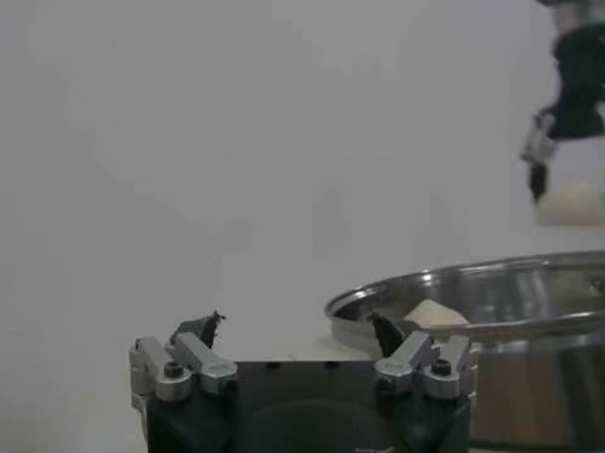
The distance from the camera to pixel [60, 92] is 59 cm.
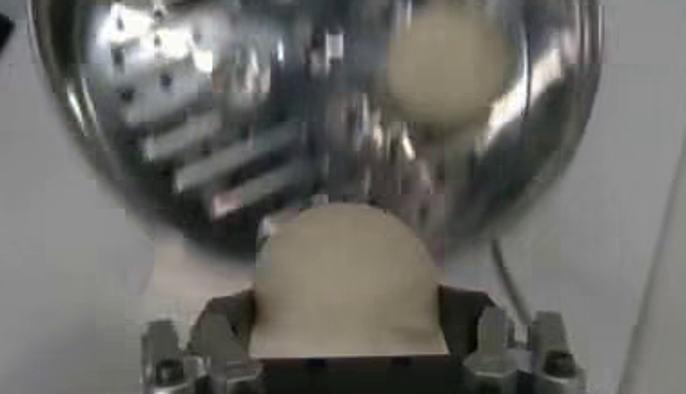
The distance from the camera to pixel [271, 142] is 35 cm.
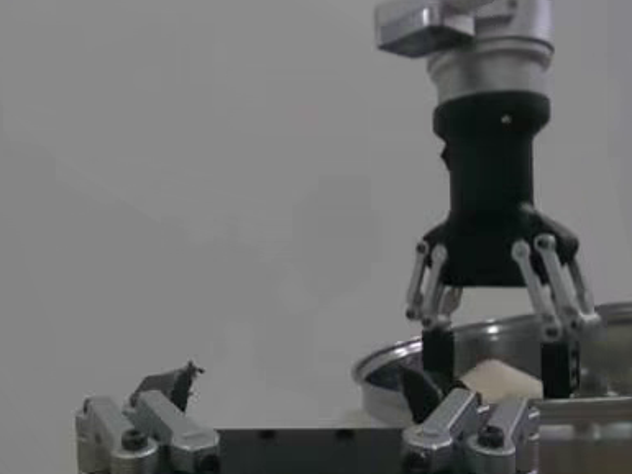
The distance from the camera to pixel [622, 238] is 79 cm.
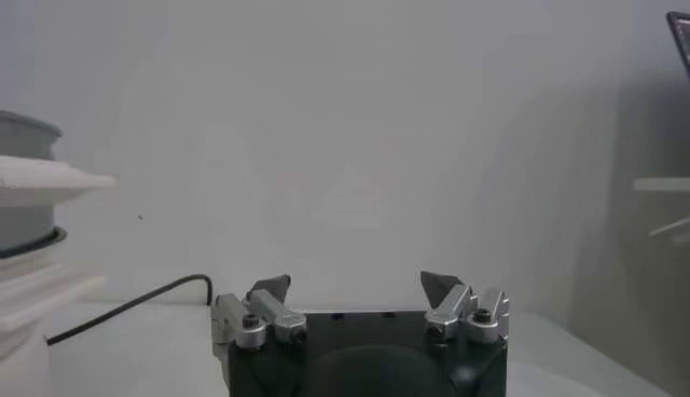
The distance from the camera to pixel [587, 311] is 61 cm.
